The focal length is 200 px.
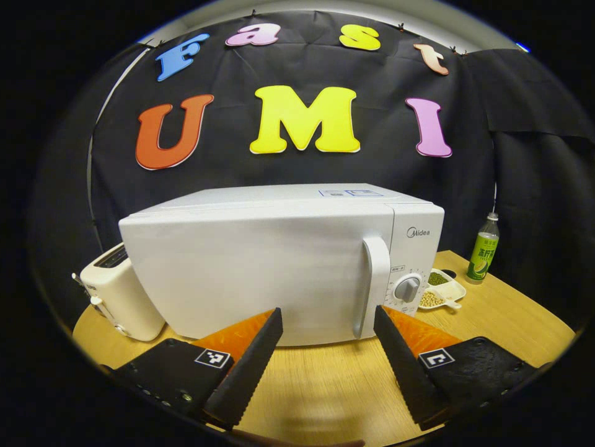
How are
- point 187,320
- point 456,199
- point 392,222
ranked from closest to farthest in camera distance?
point 392,222 → point 187,320 → point 456,199

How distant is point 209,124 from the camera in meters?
0.502

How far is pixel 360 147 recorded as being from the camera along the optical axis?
546 millimetres

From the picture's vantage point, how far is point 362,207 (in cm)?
18.7

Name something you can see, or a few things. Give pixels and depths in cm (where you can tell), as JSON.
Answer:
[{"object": "microwave oven", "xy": [265, 273], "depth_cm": 19.3}, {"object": "vertical handle", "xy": [374, 282], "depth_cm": 17.0}, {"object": "white toaster", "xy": [119, 292]}, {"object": "green-labelled bottle", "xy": [482, 251], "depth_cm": 30.2}, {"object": "divided snack dish", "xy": [442, 292], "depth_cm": 32.4}, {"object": "wooden table", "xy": [494, 323]}]

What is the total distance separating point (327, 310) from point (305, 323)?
0.124ft

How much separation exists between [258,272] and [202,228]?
7.4 centimetres

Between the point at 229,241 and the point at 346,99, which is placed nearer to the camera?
the point at 229,241

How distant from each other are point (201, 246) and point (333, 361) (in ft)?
0.829

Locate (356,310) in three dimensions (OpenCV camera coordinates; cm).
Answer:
(6.8, 12.3, 21.5)

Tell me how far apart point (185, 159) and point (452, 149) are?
922 mm

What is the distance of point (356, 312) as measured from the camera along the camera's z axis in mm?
216

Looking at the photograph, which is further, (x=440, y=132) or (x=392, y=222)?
(x=440, y=132)

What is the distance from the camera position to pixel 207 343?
87 millimetres

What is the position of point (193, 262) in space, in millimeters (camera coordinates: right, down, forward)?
(-112, 45, 186)

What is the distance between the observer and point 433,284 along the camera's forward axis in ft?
1.174

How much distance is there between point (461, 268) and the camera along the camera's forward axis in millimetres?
413

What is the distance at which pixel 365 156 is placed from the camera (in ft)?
1.805
